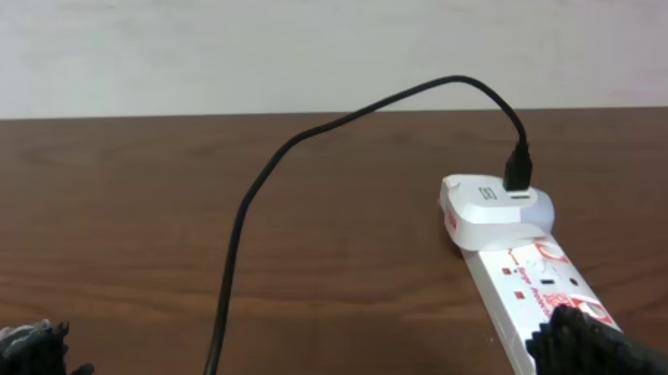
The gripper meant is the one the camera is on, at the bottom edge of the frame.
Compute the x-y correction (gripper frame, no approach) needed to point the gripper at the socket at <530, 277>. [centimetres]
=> Right 15.5 centimetres and down 11.0 centimetres.
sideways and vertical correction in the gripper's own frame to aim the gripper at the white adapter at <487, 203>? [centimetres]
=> Right 13.4 centimetres and down 7.5 centimetres.
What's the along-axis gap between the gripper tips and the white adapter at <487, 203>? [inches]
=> 8.7 inches.
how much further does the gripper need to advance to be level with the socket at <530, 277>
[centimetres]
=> 18.5 centimetres.
